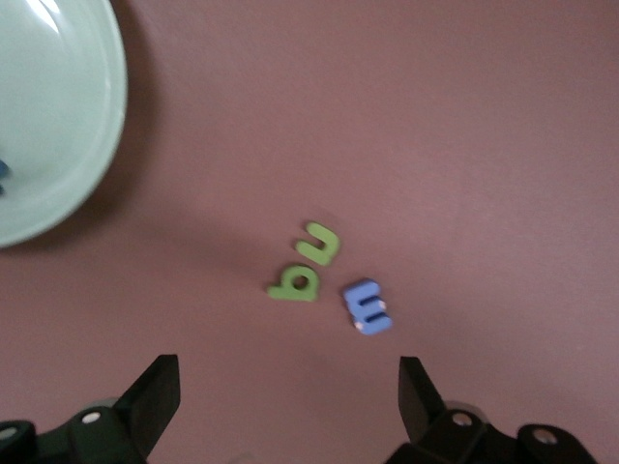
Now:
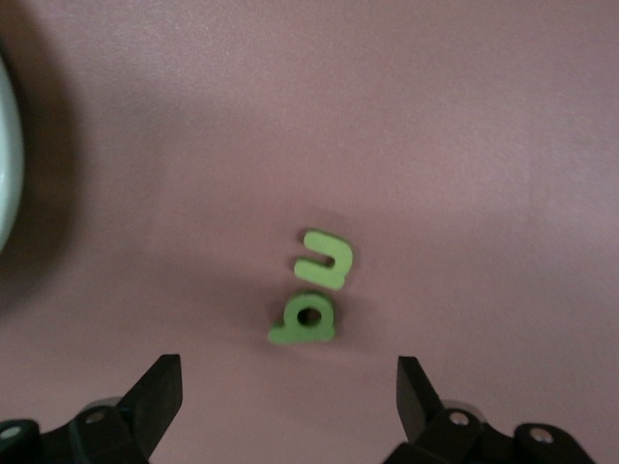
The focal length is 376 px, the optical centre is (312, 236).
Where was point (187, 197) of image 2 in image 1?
[230, 183]
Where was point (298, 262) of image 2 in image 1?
[299, 242]
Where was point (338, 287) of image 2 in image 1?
[325, 264]
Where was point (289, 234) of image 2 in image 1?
[296, 222]
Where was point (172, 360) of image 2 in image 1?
on the gripper
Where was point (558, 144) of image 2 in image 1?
[476, 195]
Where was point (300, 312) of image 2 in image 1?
[294, 278]
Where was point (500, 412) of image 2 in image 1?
hidden
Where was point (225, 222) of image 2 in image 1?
[254, 206]
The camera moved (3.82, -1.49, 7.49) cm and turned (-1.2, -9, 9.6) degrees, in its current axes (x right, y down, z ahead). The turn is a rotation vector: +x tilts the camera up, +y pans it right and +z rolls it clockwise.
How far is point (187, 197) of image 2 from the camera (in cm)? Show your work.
In image 1: (230, 183)
Lens distortion: small
Without the rotation = (230, 183) rotated by (1.2, 9, -9.6) degrees = (282, 186)
Shift in x = 282 − 187 = 95 px
Pixels from centre = 282 − 312 = -30 px
Depth = (focal length × move right − pixels from centre × move ahead) / shift = (376 × 3.82 − (-30) × 7.49) / 95 = (1436.32 − (-224.7)) / 95 = 1661.02 / 95 = 17.5 cm
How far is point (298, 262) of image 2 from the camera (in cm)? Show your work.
In image 1: (299, 242)
Lens distortion: small
Without the rotation = (299, 242) rotated by (1.2, 9, -9.6) degrees = (359, 231)
Shift in x = 359 − 298 = 61 px
Pixels from centre = 359 − 312 = 47 px
Depth = (focal length × move right − pixels from centre × move ahead) / shift = (376 × 3.82 − 47 × 7.49) / 61 = (1436.32 − 352.03) / 61 = 1084.29 / 61 = 17.8 cm
